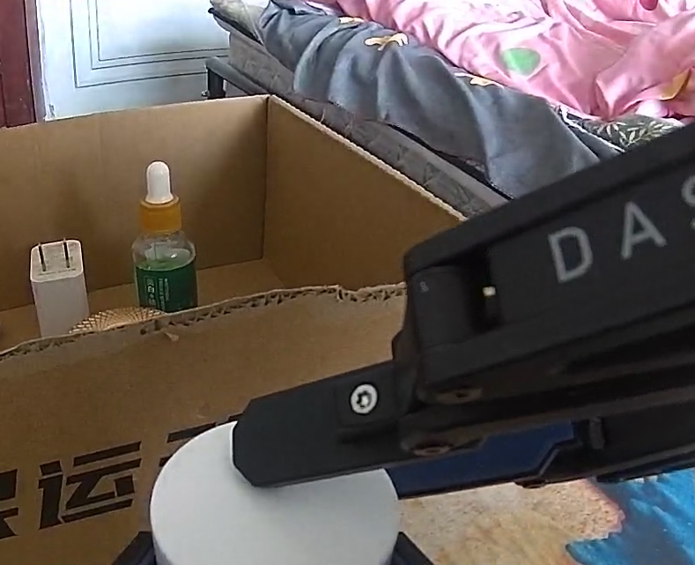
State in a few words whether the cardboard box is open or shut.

open

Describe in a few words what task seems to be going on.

handling a white round object beside a box

How far off is the surface at (15,167) from whoever took this picture, in cm?

About 33.1 cm

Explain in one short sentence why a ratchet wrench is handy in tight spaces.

It can turn a fastener with short back-and-forth strokes without being lifted off and repositioned.

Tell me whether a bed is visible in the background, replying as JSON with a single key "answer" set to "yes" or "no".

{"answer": "yes"}

